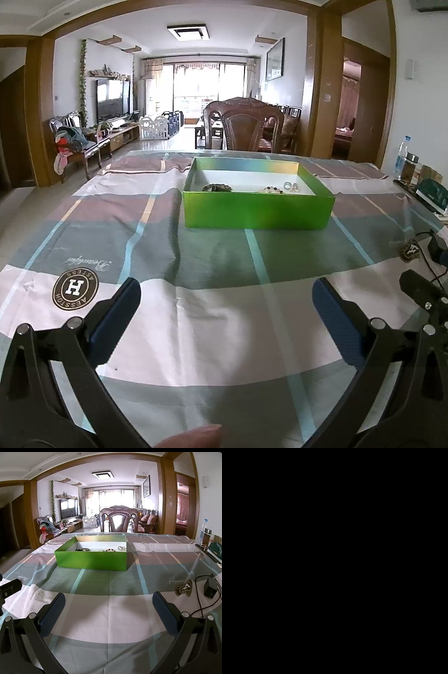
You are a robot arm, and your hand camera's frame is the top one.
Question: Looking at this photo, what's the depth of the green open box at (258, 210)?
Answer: 36 centimeters.

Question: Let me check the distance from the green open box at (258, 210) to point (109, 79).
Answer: 490 centimeters.

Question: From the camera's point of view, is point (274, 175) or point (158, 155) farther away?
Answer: Point (158, 155).

